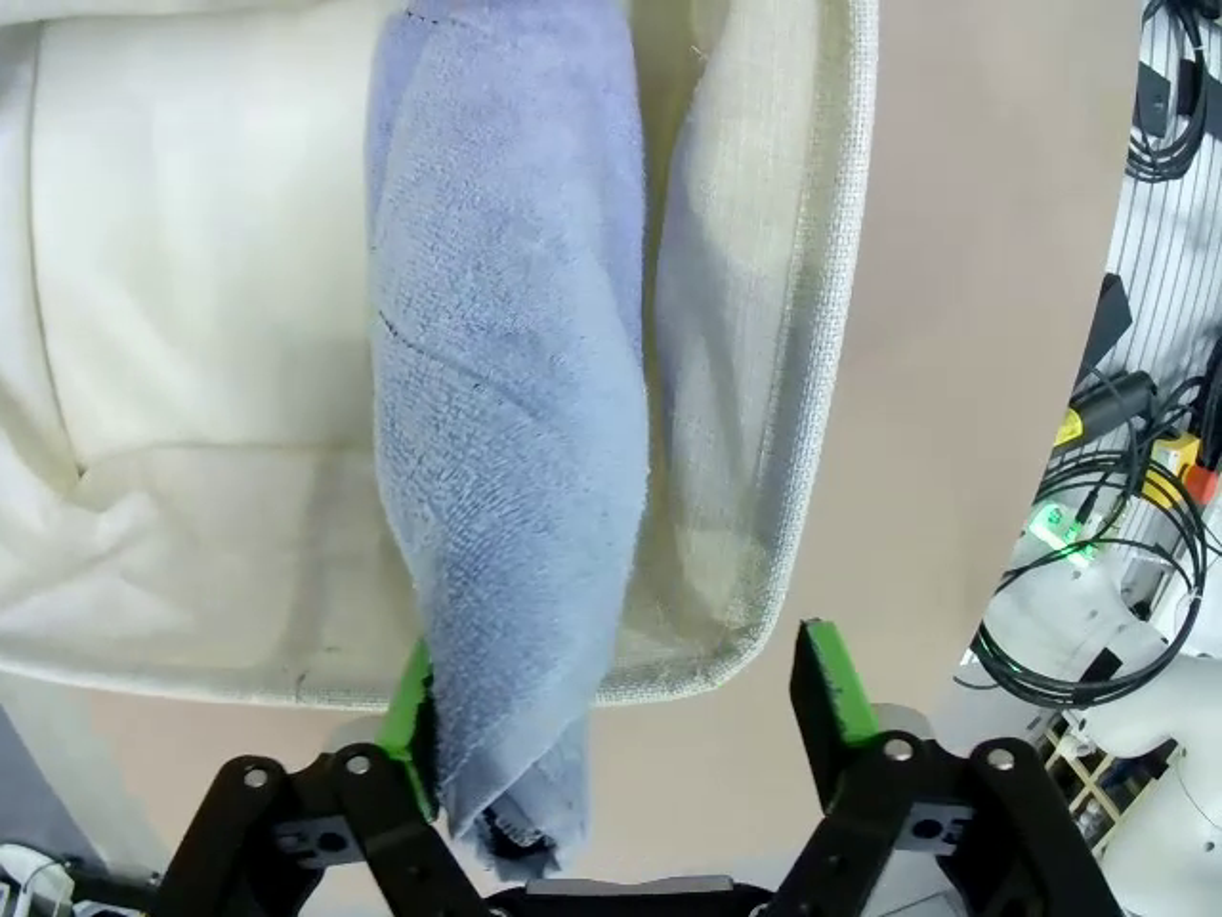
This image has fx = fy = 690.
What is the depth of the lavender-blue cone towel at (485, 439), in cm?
14.4
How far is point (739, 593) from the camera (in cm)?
19.2
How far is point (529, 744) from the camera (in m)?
0.13
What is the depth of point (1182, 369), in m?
0.60
